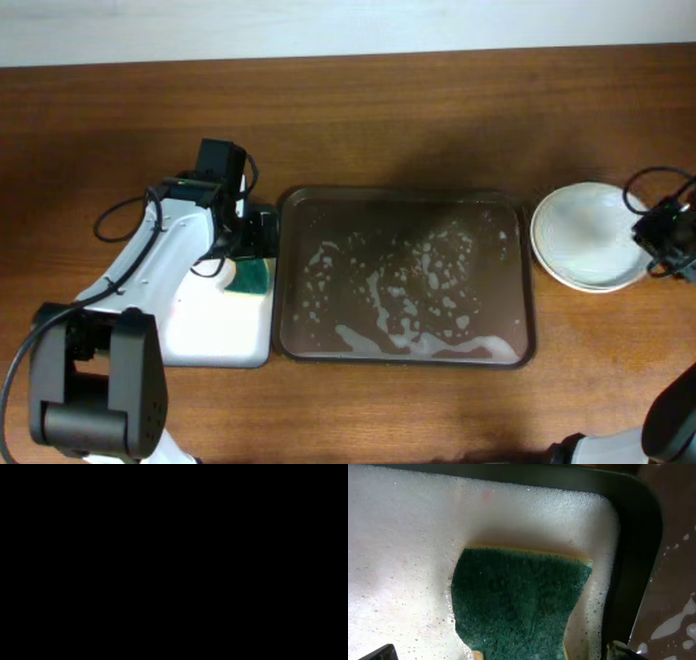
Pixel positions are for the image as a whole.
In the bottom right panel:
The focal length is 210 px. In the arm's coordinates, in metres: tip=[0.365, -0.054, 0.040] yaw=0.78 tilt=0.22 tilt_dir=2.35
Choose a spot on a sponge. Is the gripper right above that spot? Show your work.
Sponge: at (518, 612)
Going straight down, the gripper lands at: (501, 629)
Gap right in the image ~ 0.009 m
Gap up in the image ~ 0.011 m
Image right, in the arm's axes = (cos(yaw), sin(yaw)) = (cos(0.78), sin(0.78)) = (0.711, 0.703)
Image up, in the arm's axes = (-sin(yaw), cos(yaw)) = (-0.703, 0.711)
Move = gap right * image right + gap up * image up = 0.009 * (0.711, 0.703) + 0.011 * (-0.703, 0.711) = (-0.001, 0.014) m
New position = tip + move = (0.365, -0.054) + (-0.001, 0.014) = (0.364, -0.040) m
Length of the move = sqrt((-0.001)**2 + 0.014**2) = 0.014 m
Lined up (within 0.02 m)? 0.014 < 0.02, so yes
